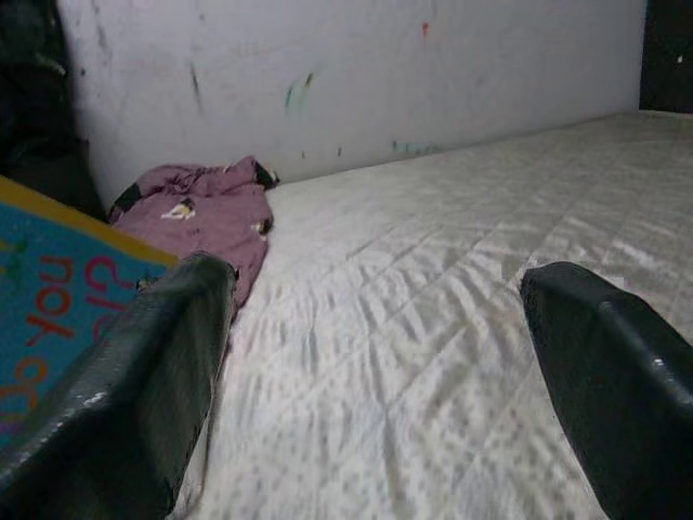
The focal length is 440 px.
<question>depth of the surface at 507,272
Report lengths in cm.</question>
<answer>64.2 cm</answer>
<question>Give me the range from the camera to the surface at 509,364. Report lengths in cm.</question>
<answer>45.8 cm</answer>
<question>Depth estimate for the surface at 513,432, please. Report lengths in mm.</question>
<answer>379 mm</answer>
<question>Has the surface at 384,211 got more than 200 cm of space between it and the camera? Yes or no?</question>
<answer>No</answer>
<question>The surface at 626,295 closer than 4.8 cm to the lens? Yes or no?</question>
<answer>No</answer>
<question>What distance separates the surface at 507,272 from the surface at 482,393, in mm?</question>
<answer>261 mm</answer>
